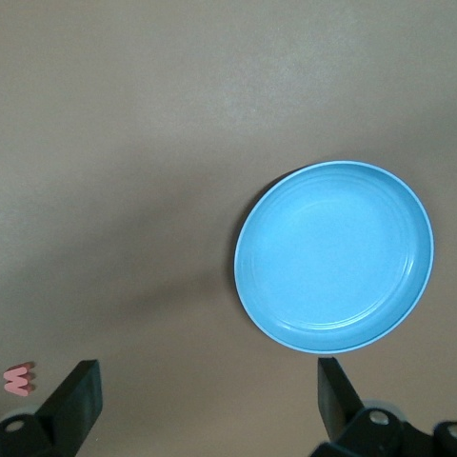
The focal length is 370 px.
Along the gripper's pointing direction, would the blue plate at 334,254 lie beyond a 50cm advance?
No
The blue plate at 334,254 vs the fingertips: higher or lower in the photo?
Higher
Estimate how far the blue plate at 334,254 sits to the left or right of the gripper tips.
4.5in right
